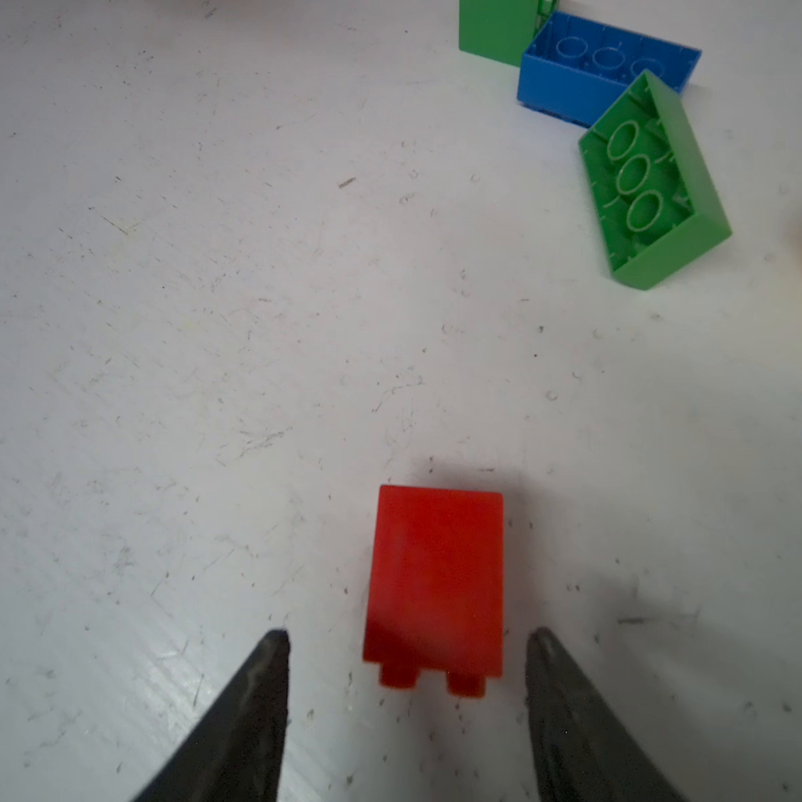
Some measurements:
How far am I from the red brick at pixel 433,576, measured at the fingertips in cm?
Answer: The distance separating the red brick at pixel 433,576 from the fingertips is 1.7 cm.
